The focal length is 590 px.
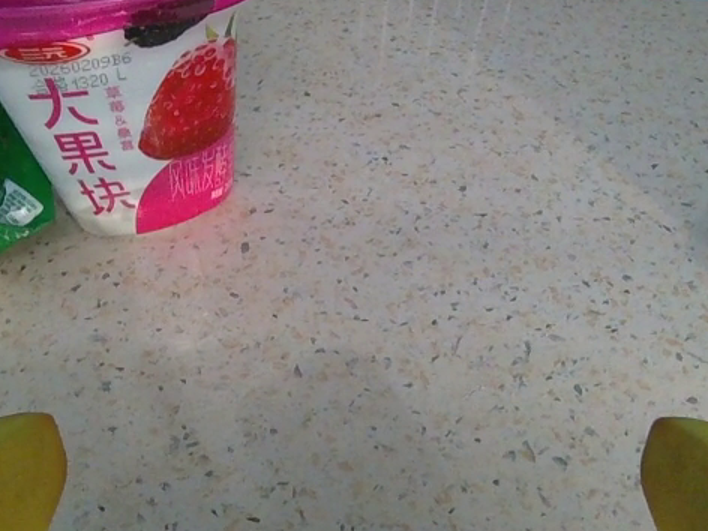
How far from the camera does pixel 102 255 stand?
0.714ft

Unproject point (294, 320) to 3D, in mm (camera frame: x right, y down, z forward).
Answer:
(-20, 19, 203)

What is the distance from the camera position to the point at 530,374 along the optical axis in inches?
7.61

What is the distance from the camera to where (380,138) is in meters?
0.270

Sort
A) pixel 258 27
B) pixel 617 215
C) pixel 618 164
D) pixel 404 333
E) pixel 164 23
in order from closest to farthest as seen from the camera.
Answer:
pixel 164 23, pixel 404 333, pixel 617 215, pixel 618 164, pixel 258 27

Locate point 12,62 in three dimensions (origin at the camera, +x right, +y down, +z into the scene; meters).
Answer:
(-0.092, -0.055, 0.151)

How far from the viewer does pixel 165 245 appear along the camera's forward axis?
222 mm

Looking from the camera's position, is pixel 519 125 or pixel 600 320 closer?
pixel 600 320

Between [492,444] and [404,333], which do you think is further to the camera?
[404,333]

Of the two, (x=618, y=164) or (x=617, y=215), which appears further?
(x=618, y=164)

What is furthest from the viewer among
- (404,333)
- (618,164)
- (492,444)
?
(618,164)

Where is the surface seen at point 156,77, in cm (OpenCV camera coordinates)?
(-5.9, -5.6, 16.9)

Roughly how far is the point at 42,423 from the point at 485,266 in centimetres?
16.6

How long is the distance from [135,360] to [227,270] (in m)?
0.046

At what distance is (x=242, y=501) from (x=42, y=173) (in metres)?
0.134

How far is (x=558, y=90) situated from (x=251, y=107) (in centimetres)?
15.9

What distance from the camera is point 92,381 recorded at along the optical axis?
184 millimetres

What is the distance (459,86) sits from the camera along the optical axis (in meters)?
0.301

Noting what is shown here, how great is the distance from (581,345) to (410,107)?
14.5cm

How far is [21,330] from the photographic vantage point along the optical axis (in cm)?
19.5

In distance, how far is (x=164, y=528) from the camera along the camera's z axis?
15.8 centimetres

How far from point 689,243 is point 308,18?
0.239 meters

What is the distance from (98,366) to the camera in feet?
0.617
